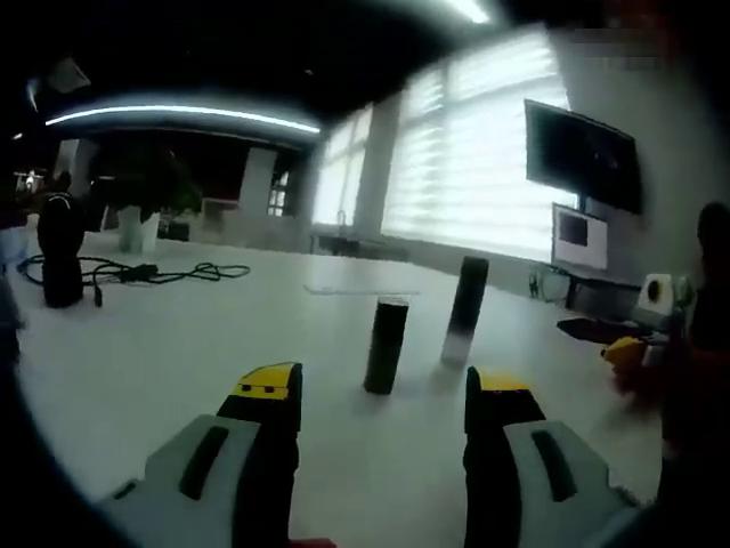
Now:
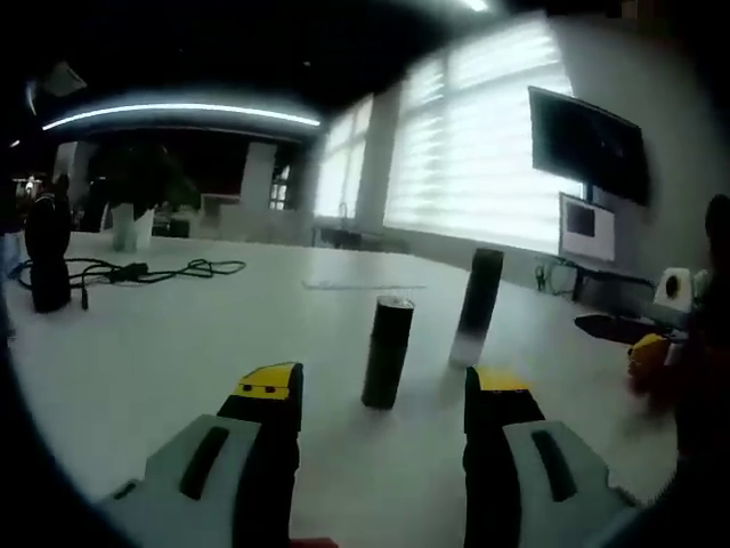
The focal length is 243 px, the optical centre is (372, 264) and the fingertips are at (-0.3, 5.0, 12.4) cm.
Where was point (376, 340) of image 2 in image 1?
[377, 335]
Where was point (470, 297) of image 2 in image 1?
[459, 300]
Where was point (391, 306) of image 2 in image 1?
[390, 305]
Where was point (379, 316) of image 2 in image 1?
[379, 314]
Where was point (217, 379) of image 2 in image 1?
[221, 378]
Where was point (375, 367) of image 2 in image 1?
[376, 359]
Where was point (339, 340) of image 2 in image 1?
[337, 343]
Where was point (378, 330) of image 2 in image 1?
[378, 326]
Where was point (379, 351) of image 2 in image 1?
[379, 344]
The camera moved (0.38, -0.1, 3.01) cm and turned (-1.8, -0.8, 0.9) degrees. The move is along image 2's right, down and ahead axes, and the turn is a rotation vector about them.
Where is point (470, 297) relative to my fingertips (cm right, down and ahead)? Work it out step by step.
Same point in image 1: (459, 300)
Lens distortion: small
With the camera's turn undone = (459, 300) rotated by (1.8, 0.8, -0.9) degrees = (463, 291)
Disparity in x = 463 - 470 = -7 px, too small to triangulate
Depth ≈ 21.3 cm
Right of the camera ≈ 9.2 cm
Down from the camera ≈ 3.0 cm
From the fingertips = (right, down, depth) - fingertips = (9.2, 3.0, 21.3) - (-0.3, 5.0, 12.4) = (9.5, -2.0, 8.9) cm
Would closing now pinch that exact spot? no
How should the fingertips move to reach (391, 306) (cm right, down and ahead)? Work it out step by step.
Same point in image 1: (390, 305)
Lens distortion: small
With the camera's turn undone = (390, 305) rotated by (1.8, 0.8, -0.9) degrees = (394, 297)
Disparity in y = 297 - 306 = -9 px, too small to triangulate
Depth ≈ 14.3 cm
Right of the camera = (x - centre x) × depth / focal length = (391 - 372) × 14.3 / 243 = 1.1 cm
Down from the camera = (y - centre y) × depth / focal length = (306 - 264) × 14.3 / 243 = 2.5 cm
From the fingertips = (right, down, depth) - fingertips = (1.1, 2.5, 14.3) - (-0.3, 5.0, 12.4) = (1.4, -2.5, 1.9) cm
Would closing now pinch that exact spot? no
